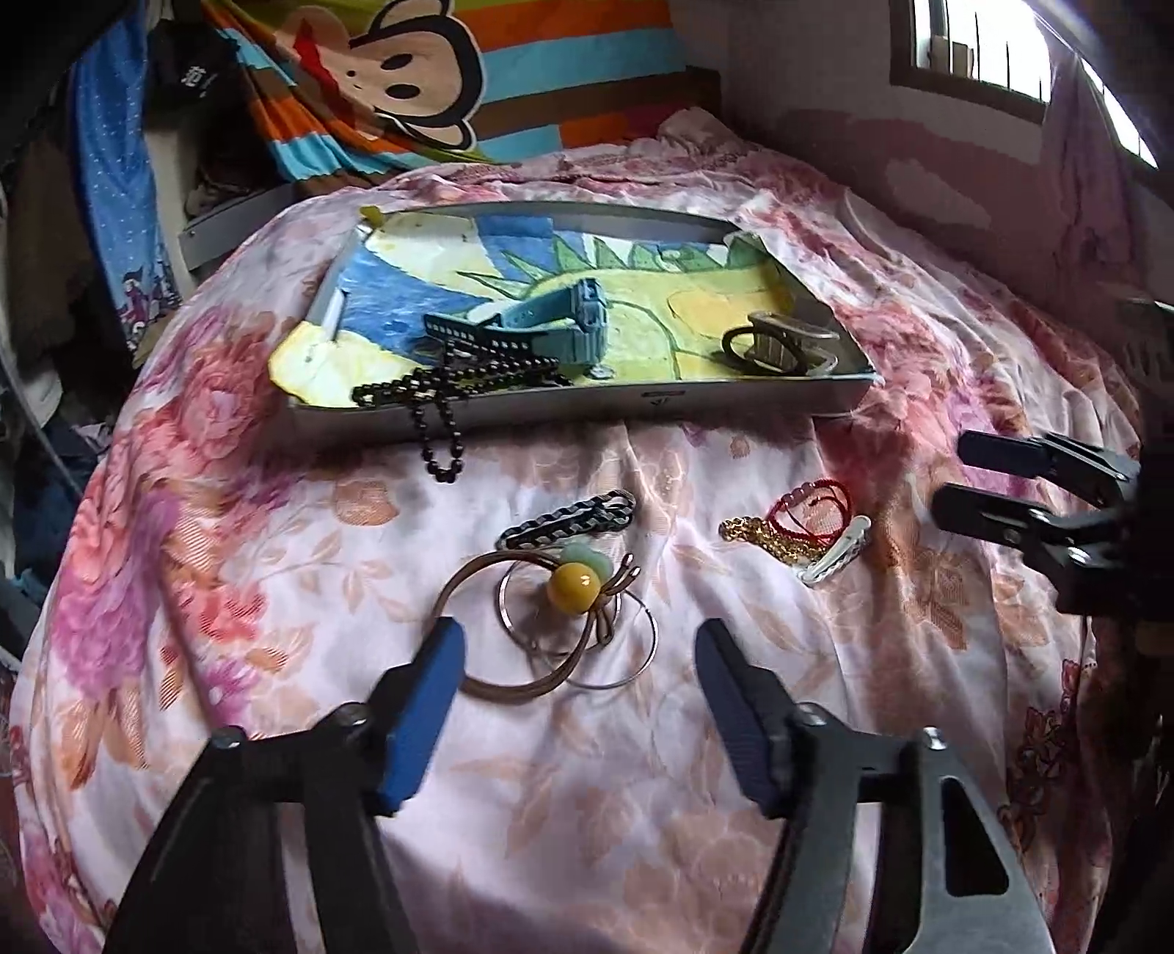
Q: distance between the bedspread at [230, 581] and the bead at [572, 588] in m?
0.14 m
